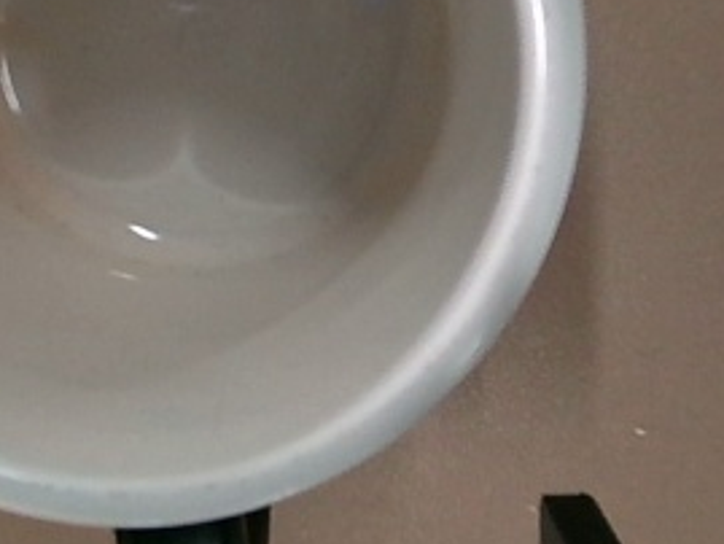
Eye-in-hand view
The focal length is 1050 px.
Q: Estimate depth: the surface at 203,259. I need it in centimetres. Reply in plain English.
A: The depth is 19.1 cm.
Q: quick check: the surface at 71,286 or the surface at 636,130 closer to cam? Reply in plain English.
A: Looks like the surface at 71,286.
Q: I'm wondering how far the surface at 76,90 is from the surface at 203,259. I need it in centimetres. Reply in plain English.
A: Around 3.9 cm.
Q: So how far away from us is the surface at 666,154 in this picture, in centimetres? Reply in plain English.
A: It's 19.5 cm away.
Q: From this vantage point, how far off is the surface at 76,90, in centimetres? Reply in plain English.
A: Somewhere near 18.7 cm.
